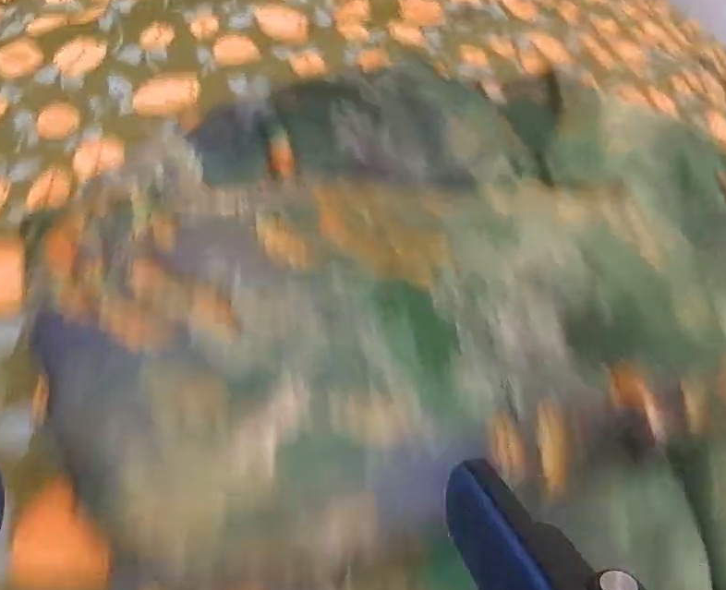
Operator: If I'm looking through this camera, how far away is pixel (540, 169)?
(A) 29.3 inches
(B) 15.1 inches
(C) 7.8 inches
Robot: B
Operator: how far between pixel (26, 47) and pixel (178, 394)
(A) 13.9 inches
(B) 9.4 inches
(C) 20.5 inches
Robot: A
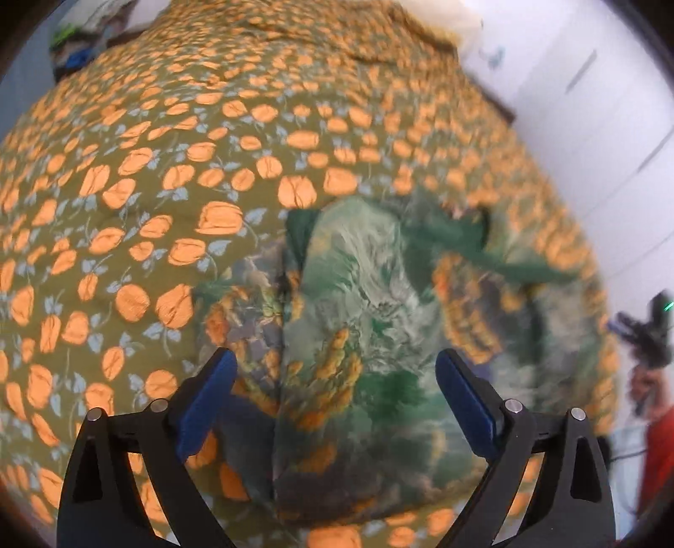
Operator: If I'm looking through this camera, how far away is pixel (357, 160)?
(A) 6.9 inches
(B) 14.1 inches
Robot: B
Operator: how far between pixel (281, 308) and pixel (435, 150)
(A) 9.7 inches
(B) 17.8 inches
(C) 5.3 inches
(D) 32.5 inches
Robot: B
